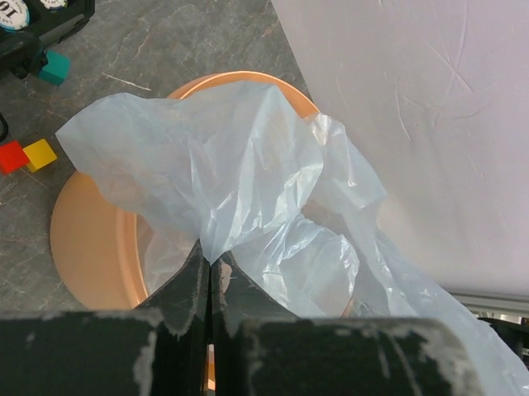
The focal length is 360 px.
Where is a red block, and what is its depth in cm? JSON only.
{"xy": [9, 157], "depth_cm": 35.6}
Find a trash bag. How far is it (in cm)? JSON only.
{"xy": [250, 179], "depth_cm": 15.0}
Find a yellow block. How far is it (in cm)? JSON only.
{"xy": [40, 154], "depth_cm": 37.4}
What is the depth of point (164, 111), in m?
0.167
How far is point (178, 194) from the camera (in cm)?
14.8
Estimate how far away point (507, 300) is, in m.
0.717
